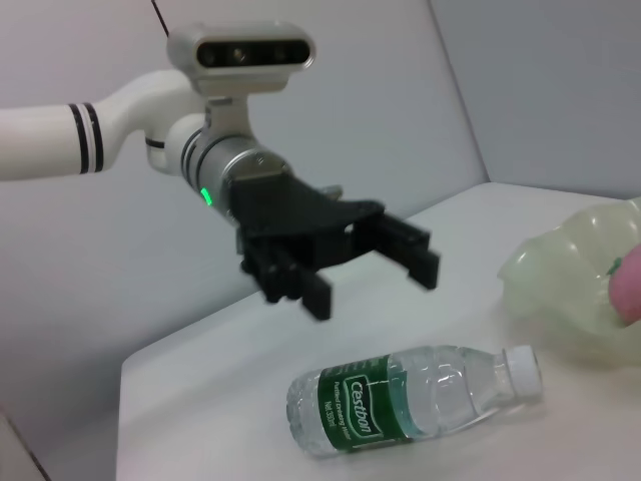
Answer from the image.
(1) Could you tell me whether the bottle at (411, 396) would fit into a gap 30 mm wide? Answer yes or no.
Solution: no
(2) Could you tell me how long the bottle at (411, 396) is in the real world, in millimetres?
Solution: approx. 179 mm
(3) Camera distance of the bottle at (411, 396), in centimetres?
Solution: approx. 41.4 cm
